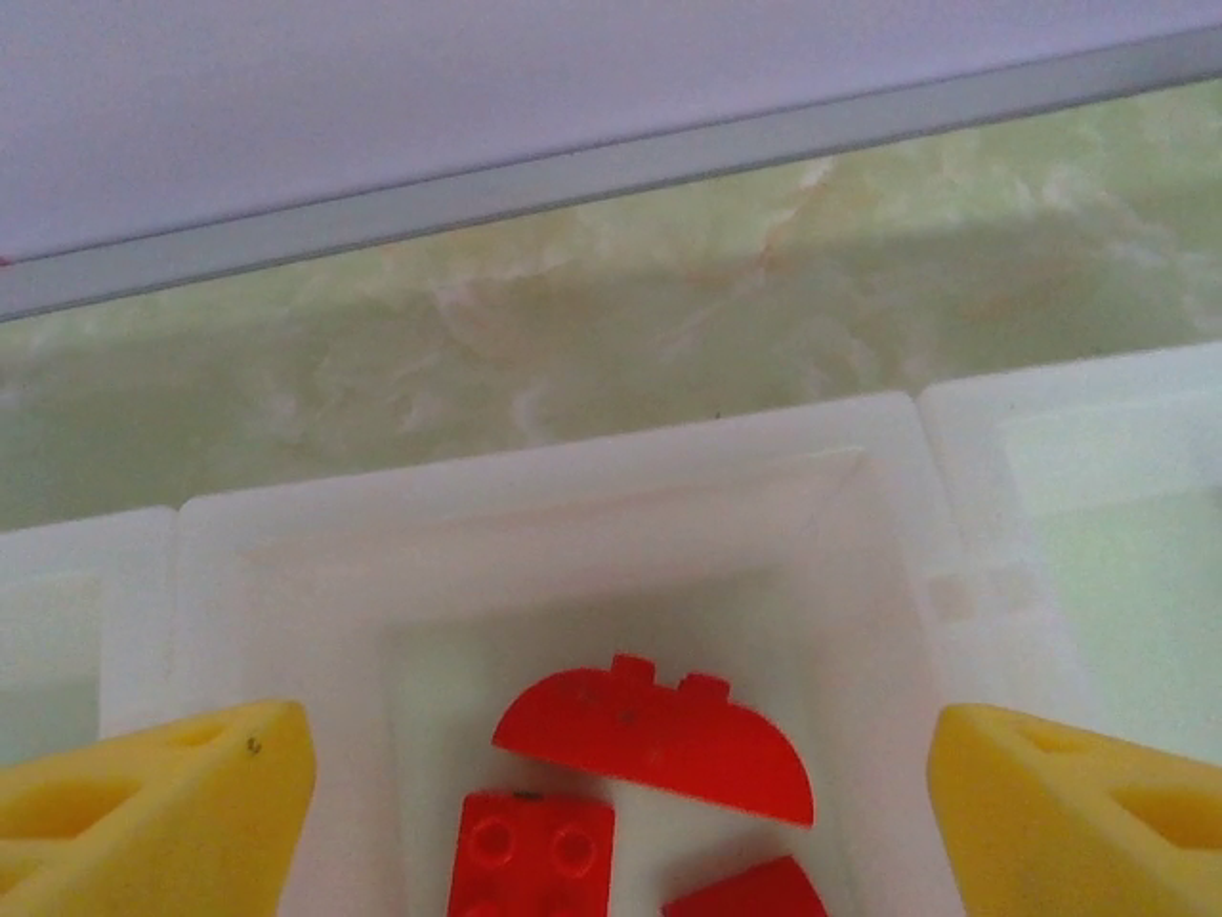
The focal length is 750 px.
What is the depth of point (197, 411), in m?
0.21
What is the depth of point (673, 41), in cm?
23.3
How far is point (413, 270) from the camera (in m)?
0.23
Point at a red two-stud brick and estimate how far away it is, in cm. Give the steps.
Location: (537, 860)
Endpoints: (455, 853), (611, 853)
Span in pixels = 611 - 455 = 156 px
Physical span ≈ 3.1 cm
Depth = focal length × physical span / span in pixels = 750 × 3.1 / 156 = 14.9 cm
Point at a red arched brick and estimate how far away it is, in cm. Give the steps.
Location: (650, 736)
Endpoints: (523, 692), (803, 762)
Span in pixels = √((803 - 523)² + (762 - 692)²) = 289 px
Physical span ≈ 5.6 cm
Depth = focal length × physical span / span in pixels = 750 × 5.6 / 289 = 14.5 cm
